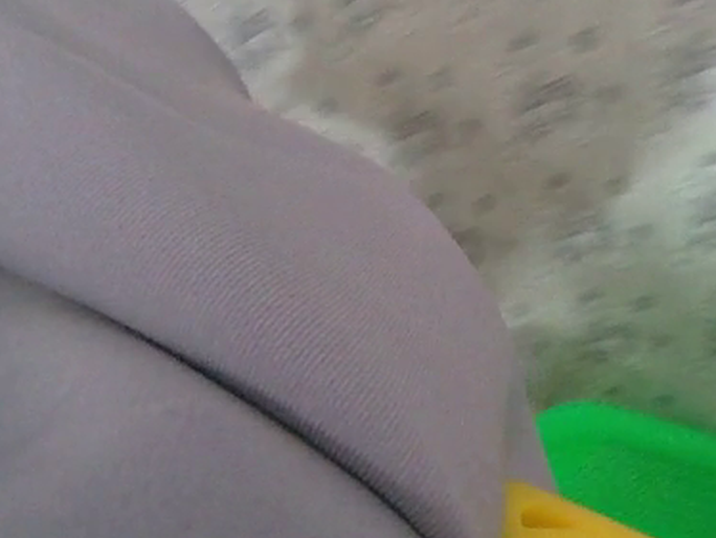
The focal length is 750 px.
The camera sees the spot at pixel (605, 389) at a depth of 51.0 cm.
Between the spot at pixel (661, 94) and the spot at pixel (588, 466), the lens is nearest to the spot at pixel (661, 94).
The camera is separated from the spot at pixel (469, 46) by 39.3 cm.
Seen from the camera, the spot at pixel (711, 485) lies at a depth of 46.7 cm.
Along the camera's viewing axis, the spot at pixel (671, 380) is 47.6 cm out.
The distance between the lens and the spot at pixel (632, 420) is 45.1 cm.
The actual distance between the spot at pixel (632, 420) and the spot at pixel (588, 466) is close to 4.1 cm.
